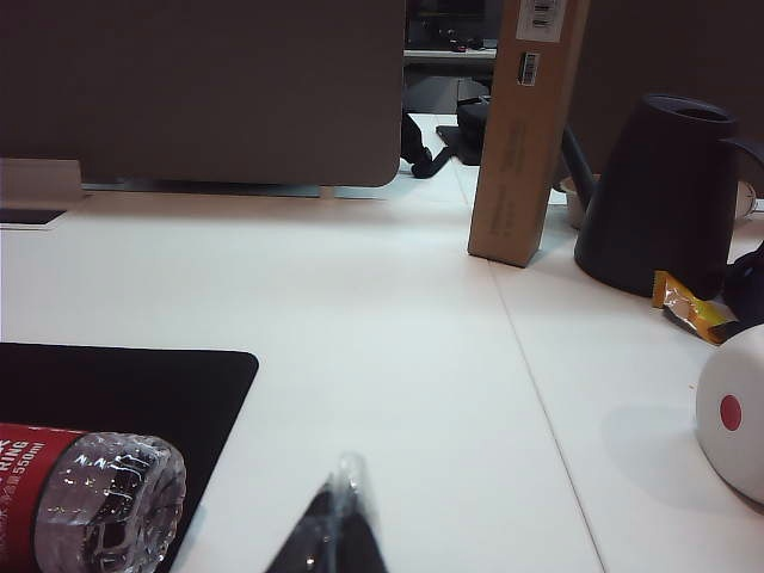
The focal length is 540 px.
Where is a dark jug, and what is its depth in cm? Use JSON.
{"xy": [657, 192], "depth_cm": 49.0}
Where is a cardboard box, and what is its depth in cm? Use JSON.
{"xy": [525, 133], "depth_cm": 52.5}
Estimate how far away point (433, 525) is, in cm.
28.3
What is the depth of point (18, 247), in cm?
58.5
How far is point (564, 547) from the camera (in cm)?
27.4
